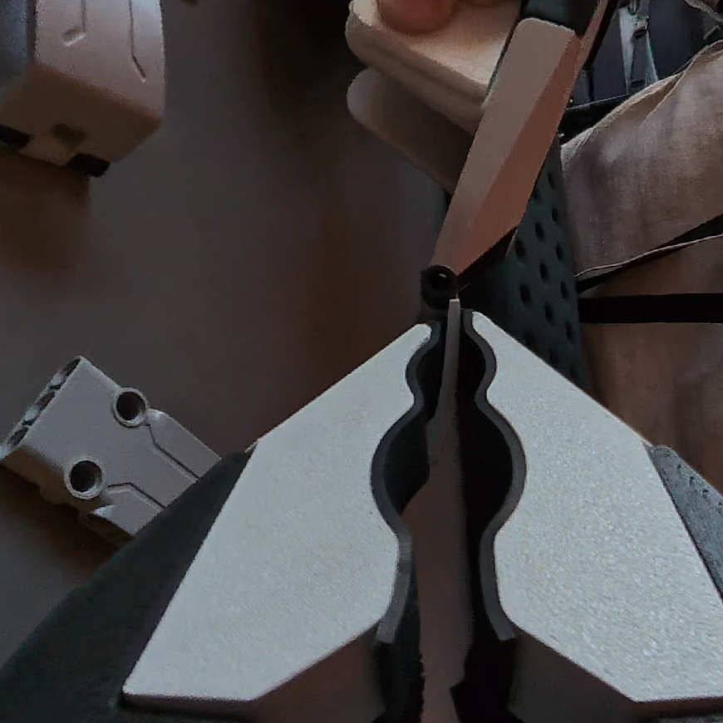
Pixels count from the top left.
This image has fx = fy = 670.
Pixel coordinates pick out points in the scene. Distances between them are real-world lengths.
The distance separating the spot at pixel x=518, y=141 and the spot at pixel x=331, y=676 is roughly 12 centimetres.
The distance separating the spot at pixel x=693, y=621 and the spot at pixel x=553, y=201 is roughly 30 centimetres.
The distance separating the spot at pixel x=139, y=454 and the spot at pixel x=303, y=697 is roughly 8 centimetres.
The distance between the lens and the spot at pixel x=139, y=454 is 13 centimetres.
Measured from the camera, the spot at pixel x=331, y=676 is 7 centimetres away.
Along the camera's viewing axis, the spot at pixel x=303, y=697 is 7 centimetres out.
